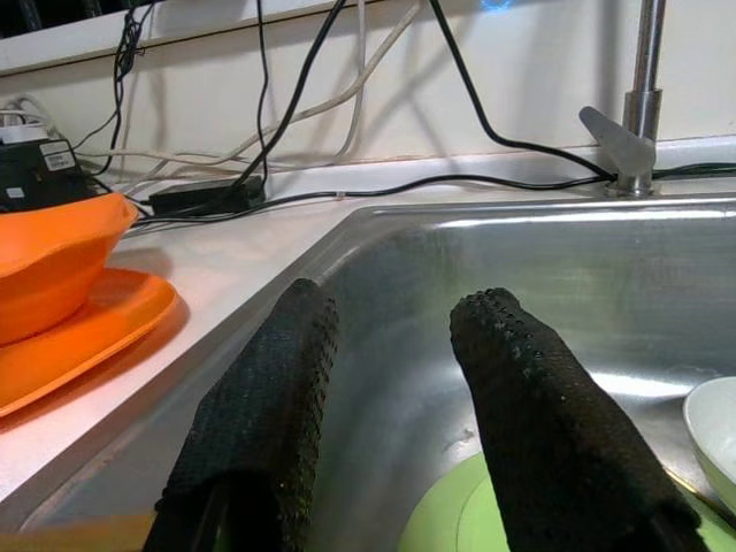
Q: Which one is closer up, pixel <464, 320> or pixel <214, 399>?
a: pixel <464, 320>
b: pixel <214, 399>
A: b
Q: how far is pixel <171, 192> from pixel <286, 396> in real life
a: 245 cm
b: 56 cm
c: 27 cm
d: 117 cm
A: b
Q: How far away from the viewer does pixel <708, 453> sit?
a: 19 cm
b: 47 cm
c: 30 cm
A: c
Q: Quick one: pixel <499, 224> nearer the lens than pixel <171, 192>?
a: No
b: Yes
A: b
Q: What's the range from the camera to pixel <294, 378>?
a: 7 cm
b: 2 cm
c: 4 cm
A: a
